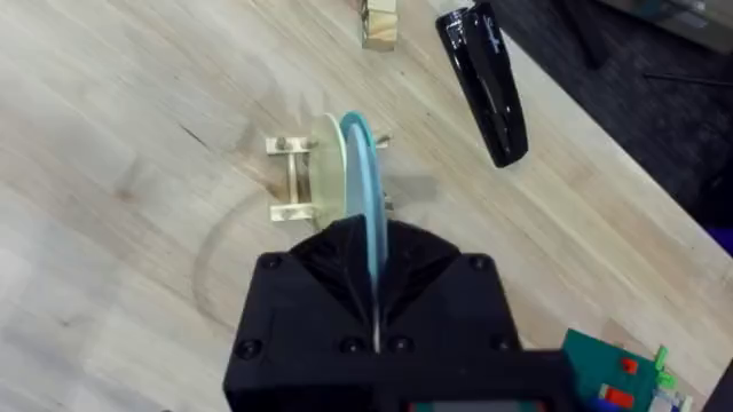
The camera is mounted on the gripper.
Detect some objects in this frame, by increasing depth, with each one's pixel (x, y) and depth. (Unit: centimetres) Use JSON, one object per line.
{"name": "wooden block", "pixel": [379, 21], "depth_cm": 42.5}
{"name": "black stapler", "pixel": [473, 41], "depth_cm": 43.3}
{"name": "green toy brick", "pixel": [596, 363], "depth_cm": 53.5}
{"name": "green toy brick", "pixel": [665, 380], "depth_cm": 56.1}

